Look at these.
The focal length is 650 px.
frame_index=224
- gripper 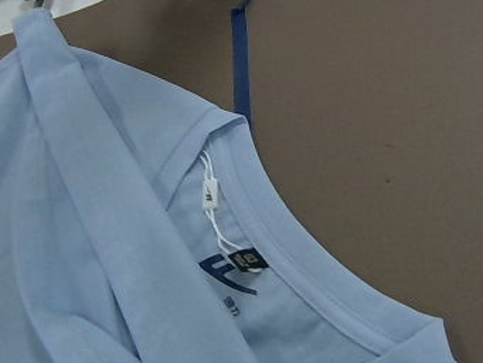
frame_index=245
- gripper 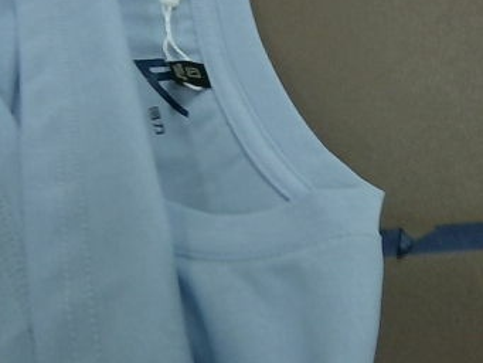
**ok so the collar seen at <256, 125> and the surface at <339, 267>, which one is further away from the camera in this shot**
The collar seen at <256, 125>.

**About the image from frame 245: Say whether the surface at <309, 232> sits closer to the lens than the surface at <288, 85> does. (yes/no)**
Yes.

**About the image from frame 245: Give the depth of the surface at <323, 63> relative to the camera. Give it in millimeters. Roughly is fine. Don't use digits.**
Two hundred sixty millimetres.

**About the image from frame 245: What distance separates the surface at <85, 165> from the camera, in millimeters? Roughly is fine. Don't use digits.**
Two hundred thirty-four millimetres.

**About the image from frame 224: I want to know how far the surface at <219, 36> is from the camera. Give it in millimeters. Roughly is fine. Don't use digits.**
Four hundred twenty-three millimetres.

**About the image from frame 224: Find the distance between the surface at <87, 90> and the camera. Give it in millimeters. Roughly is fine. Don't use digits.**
Four hundred thirty-four millimetres.

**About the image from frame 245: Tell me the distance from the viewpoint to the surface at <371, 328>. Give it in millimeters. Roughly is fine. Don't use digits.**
One hundred eighty-nine millimetres.

